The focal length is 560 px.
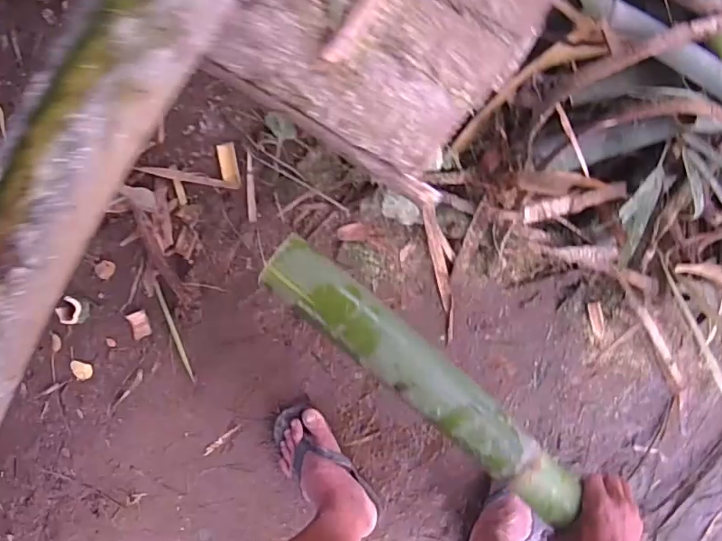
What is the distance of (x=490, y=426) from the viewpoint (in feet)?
1.68

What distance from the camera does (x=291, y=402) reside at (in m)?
0.87

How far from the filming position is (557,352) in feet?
2.56

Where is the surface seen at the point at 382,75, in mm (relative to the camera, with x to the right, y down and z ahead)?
(11, -80, 220)

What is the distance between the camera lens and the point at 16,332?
0.794 ft

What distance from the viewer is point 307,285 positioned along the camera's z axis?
0.51 meters

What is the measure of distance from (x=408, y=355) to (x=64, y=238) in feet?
1.14

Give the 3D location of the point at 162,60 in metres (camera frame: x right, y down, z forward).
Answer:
(-0.075, -0.086, 0.200)

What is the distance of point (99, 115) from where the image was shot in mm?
197

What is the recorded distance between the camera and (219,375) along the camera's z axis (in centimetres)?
88.8

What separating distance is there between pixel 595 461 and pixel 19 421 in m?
1.08

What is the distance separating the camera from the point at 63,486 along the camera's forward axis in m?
0.94

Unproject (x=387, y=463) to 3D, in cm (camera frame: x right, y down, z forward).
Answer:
(4.8, 30.8, 85.7)

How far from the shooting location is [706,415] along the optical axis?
746mm
